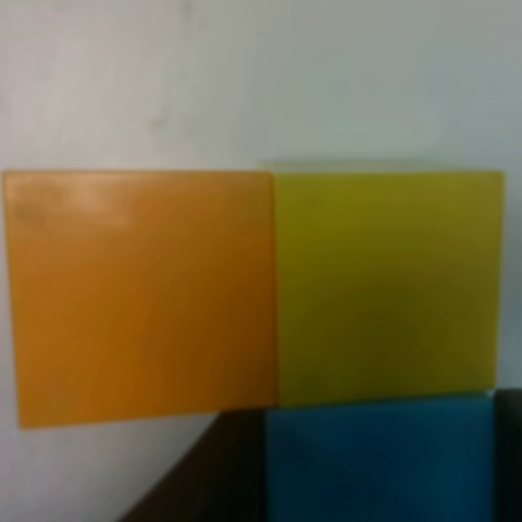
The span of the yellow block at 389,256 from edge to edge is 3.8cm.
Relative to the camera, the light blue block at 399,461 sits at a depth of 11.8cm.
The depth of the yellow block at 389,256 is 11.2cm.
